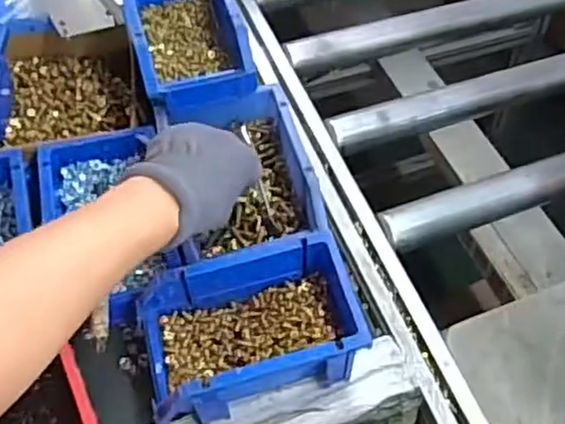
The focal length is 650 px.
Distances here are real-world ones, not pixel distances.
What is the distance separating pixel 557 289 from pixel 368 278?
0.591ft

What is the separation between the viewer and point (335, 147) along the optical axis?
28.03 inches

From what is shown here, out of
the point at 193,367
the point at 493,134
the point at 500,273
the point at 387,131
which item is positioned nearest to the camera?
the point at 193,367

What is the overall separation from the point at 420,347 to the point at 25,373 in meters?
0.340

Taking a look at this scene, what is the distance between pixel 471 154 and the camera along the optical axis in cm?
101.2

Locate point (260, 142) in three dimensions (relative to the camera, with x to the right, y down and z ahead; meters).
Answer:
(-0.021, -0.068, 0.635)

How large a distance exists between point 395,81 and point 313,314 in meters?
0.705

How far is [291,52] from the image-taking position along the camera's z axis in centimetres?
85.2

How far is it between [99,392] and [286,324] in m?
0.150

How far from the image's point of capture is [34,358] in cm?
33.8

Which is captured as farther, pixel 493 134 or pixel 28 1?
pixel 493 134

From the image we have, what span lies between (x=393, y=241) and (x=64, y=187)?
31.7cm

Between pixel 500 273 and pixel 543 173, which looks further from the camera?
pixel 500 273

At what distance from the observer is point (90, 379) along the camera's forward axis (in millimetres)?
516

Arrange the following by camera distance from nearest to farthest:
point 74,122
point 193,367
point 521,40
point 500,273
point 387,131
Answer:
point 193,367
point 74,122
point 387,131
point 500,273
point 521,40

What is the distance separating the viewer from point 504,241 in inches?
35.43

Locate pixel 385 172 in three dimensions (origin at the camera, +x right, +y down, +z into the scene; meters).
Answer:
(0.240, -0.093, 1.489)

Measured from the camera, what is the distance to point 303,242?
0.512 meters

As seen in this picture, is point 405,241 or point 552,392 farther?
point 405,241

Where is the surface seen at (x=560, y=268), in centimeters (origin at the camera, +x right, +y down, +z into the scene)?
(38.9, 7.9, 86.9)

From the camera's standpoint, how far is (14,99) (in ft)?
2.211

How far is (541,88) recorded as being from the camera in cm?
77.9

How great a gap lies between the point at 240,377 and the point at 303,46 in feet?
1.714
